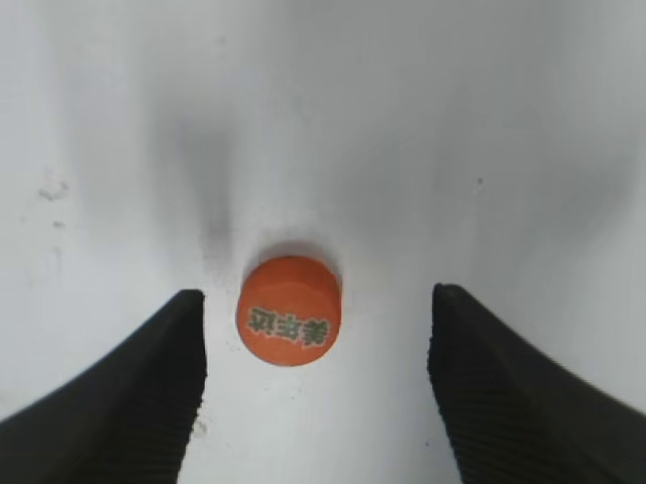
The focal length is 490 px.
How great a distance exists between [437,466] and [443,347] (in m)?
0.08

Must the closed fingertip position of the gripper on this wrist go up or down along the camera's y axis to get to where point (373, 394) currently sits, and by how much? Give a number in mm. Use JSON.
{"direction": "down", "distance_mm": 29}

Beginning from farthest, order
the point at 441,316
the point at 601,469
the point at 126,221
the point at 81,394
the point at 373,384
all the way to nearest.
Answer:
the point at 373,384, the point at 126,221, the point at 441,316, the point at 81,394, the point at 601,469

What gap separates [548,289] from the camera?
140 millimetres

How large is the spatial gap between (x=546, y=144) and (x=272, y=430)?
121 millimetres

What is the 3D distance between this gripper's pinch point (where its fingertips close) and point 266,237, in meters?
0.03

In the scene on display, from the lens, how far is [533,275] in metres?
0.14

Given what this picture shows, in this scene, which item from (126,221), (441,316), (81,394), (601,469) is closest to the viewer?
(601,469)

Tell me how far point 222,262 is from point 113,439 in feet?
0.23

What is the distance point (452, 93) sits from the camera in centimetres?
11.8

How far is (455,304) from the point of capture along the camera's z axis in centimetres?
10.6

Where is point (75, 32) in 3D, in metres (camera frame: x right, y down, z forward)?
(-0.057, -0.044, 0.114)

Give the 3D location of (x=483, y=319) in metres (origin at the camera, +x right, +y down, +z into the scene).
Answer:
(0.032, 0.019, 0.100)

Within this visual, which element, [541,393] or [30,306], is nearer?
[541,393]

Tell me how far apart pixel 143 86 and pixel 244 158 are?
29 millimetres

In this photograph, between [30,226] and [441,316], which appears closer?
[441,316]

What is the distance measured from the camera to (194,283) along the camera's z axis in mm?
142

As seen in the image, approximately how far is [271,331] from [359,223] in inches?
1.47

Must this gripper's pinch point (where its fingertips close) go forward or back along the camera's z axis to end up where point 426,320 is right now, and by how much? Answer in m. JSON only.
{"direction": "forward", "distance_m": 0.024}

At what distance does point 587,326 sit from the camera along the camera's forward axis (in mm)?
144

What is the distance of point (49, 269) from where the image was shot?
0.14 metres

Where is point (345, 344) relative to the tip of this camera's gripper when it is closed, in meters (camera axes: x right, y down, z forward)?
(0.007, 0.011, 0.028)

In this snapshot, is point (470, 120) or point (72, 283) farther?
point (72, 283)

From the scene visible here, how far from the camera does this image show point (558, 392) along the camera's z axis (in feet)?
0.25

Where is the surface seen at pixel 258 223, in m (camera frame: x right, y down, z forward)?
(-0.018, 0.000, 0.134)

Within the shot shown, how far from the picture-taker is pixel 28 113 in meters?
0.12

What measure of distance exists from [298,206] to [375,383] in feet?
0.21
